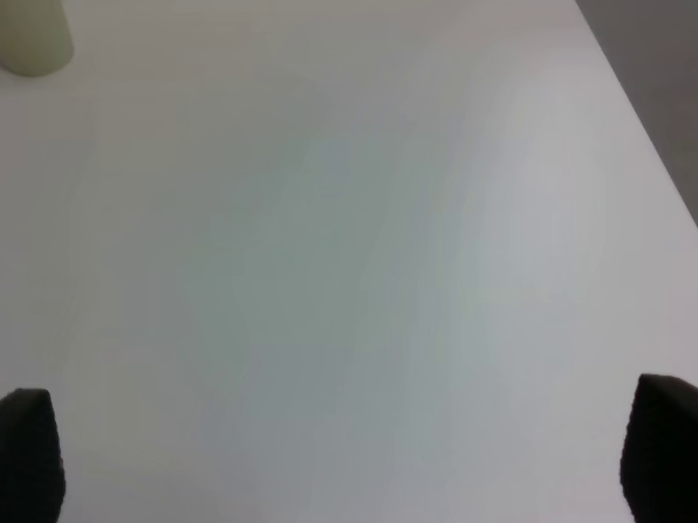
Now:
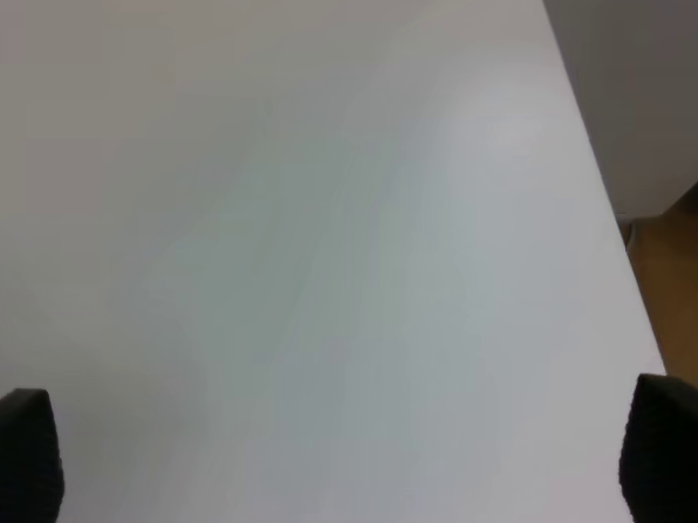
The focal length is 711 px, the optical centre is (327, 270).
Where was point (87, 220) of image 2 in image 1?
[178, 176]
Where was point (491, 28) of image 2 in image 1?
[518, 19]
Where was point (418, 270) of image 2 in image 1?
[468, 197]
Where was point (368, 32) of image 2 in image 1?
[408, 30]
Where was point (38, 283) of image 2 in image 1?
[140, 221]
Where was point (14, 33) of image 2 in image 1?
[115, 54]
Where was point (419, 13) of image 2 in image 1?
[453, 14]
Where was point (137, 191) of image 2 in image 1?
[219, 153]
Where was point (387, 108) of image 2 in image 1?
[429, 82]
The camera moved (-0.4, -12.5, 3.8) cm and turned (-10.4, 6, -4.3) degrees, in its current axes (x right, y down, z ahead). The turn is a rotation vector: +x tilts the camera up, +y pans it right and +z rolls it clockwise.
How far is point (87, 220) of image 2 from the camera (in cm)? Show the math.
In image 1: (178, 176)
Lens distortion: small
Without the rotation = (178, 176) rotated by (10.4, -6, 4.3) degrees = (103, 20)
Parallax in y = 20 - 220 = -200 px
Pixels from centre = 20 - 270 = -250 px
Depth = (focal length * move down - pixels from centre * move ahead) / parallax = (711 * (-12.5) - (-250) * 3.8) / (-200) = (-8887.5 - (-950)) / (-200) = -7937.5 / (-200) = 39.7 cm
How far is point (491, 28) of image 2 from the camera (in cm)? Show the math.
In image 1: (518, 19)
Lens distortion: small
Without the rotation = (518, 19) rotated by (10.4, -6, 4.3) degrees = (477, -115)
Parallax in y = -115 - 28 = -143 px
Pixels from centre = -115 - 270 = -385 px
Depth = (focal length * move down - pixels from centre * move ahead) / parallax = (711 * (-12.5) - (-385) * 3.8) / (-143) = (-8887.5 - (-1463)) / (-143) = -7424.5 / (-143) = 51.9 cm
